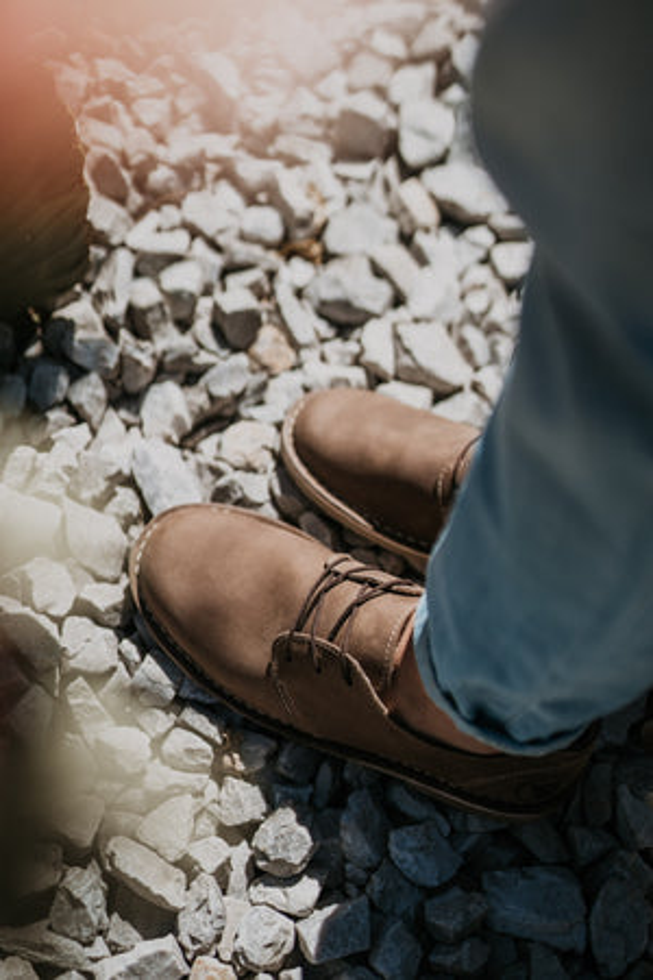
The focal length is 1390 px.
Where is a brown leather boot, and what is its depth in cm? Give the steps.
Position in the image: (314, 654)
Endpoints: (144, 532), (545, 811)
Apparent size = sqrt((545 - 144)**2 + (811 - 532)**2) = 489 px
Actual size ~ 28.6 cm
Distance from the camera = focal length * actual size / apparent size = 1390 * 28.6 / 489 = 81.3 cm
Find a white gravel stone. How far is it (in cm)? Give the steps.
Position in the image: (464, 192)
Endpoints: (425, 170), (503, 210)
Apparent size = sqrt((503 - 425)**2 + (210 - 170)**2) = 88 px
Actual size ~ 6.8 cm
Distance from the camera = focal length * actual size / apparent size = 1390 * 6.8 / 88 = 107.4 cm
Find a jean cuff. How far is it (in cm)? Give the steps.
Position in the image: (456, 715)
Endpoints: (414, 650), (547, 754)
Apparent size = sqrt((547 - 414)**2 + (754 - 650)**2) = 169 px
Actual size ~ 8.4 cm
Distance from the camera = focal length * actual size / apparent size = 1390 * 8.4 / 169 = 69.1 cm
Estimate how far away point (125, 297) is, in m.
0.968
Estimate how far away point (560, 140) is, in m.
0.538
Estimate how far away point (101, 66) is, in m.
1.089
